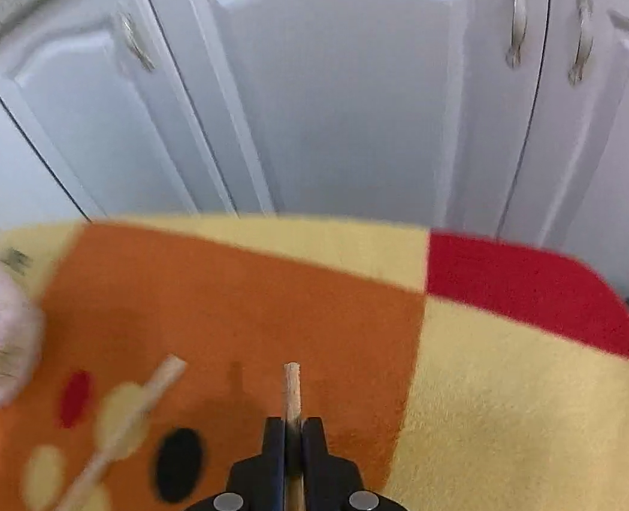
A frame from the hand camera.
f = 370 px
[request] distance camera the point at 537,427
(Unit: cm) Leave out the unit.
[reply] 12.7
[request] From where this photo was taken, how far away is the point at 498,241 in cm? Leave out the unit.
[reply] 19.3
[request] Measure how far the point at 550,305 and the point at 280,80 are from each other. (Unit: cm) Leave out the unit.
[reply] 39.9
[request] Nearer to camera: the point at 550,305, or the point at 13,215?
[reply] point at 550,305
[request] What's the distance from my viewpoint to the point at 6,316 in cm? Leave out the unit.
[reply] 16.7
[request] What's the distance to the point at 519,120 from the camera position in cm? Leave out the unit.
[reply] 37.1
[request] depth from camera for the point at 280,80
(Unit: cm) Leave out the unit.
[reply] 43.4
